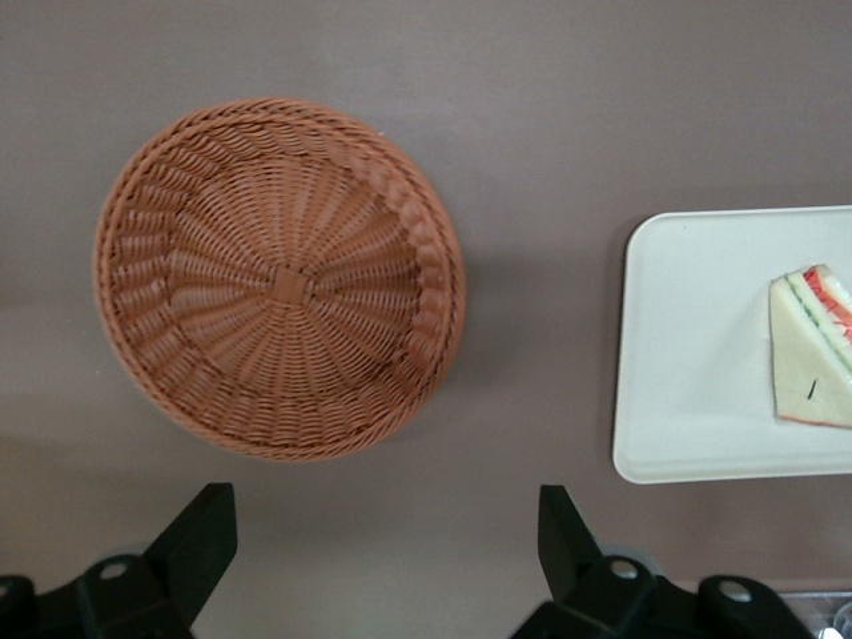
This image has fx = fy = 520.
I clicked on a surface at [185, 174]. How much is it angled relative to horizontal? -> 58°
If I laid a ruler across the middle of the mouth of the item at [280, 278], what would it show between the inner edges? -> 27 centimetres
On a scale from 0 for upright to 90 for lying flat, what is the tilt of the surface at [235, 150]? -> 32°
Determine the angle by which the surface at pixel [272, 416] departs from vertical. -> 39°
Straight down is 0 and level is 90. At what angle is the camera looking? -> 16°
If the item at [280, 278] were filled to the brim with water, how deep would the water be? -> 5 centimetres
